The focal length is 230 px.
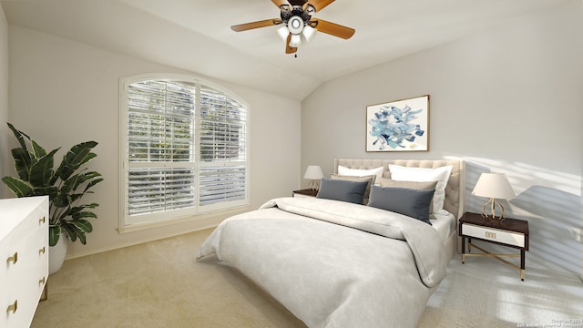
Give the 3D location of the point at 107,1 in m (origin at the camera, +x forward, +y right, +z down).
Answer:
(2.36, -1.85, -1.63)

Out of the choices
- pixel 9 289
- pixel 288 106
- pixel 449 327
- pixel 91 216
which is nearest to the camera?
pixel 9 289

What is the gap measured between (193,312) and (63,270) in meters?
1.71

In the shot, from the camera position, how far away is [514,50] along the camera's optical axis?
2639mm

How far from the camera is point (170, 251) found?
2934 millimetres

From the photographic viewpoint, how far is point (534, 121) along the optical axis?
8.31ft

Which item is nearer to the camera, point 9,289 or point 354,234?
point 9,289

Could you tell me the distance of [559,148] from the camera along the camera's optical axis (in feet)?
7.88

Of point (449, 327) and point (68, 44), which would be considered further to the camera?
point (68, 44)

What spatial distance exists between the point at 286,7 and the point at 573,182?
3.27 meters

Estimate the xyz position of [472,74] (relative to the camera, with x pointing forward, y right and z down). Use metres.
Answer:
(2.91, 2.25, -1.12)

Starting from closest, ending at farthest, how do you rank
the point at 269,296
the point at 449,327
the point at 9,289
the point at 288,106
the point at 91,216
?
1. the point at 9,289
2. the point at 449,327
3. the point at 269,296
4. the point at 91,216
5. the point at 288,106

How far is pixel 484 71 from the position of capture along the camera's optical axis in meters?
2.83

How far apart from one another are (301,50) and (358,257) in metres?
2.92

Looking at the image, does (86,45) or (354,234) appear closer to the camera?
(354,234)

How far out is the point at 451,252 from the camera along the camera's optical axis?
106 inches

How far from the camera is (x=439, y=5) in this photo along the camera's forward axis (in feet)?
7.82

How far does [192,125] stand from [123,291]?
2295mm

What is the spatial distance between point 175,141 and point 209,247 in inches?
67.6

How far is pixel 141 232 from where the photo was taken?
10.4 feet

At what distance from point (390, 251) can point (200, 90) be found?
3.42 m

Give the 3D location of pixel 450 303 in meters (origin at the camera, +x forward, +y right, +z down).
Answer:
(1.90, 1.29, 1.14)

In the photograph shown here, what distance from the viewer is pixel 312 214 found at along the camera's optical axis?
2398 millimetres
